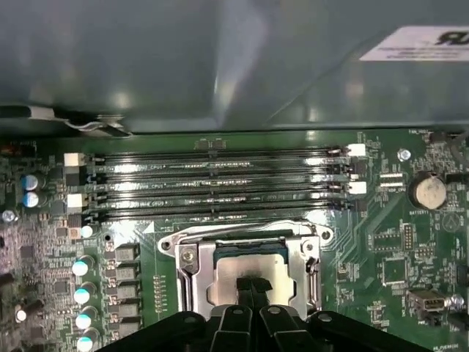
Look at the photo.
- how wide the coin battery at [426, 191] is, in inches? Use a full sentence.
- The real width of the coin battery at [426, 191] is roughly 0.9 inches.
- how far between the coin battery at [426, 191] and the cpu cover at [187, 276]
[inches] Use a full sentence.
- The distance of the coin battery at [426, 191] from the cpu cover at [187, 276] is about 6.0 inches.
